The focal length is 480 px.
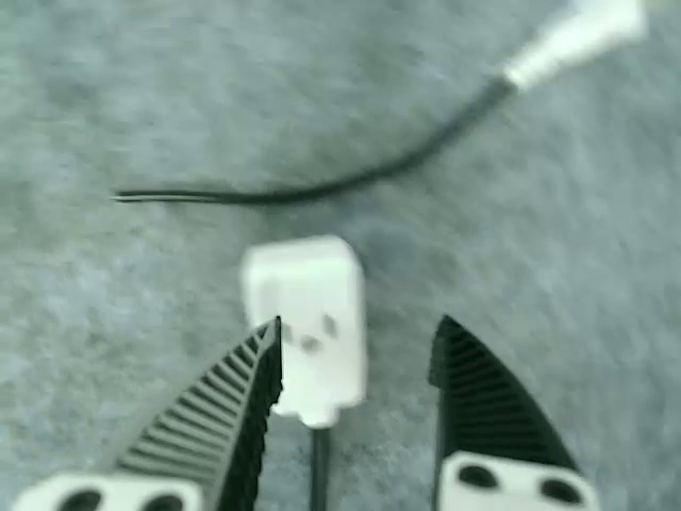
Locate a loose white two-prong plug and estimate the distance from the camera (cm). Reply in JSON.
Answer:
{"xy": [581, 37], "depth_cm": 16.3}

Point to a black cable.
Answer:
(319,192)

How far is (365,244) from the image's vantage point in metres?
0.16

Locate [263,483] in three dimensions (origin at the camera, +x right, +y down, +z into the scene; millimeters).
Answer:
(-24, 74, 158)

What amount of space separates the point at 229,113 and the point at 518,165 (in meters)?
0.10

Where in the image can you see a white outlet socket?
[305, 326]

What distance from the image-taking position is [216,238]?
0.501 feet

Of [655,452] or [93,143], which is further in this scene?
[655,452]

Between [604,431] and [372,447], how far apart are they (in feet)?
0.27

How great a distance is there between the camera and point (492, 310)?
0.538ft

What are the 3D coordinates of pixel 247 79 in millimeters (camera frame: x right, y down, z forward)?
(-28, -55, 151)

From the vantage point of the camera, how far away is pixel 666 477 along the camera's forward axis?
0.17 metres

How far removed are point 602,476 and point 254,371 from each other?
142mm

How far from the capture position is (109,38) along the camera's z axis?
0.480 ft

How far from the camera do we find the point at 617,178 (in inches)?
6.56

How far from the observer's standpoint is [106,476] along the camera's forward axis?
0.243 feet

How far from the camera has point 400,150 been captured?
15.8cm

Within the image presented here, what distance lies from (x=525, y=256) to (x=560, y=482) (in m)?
0.10
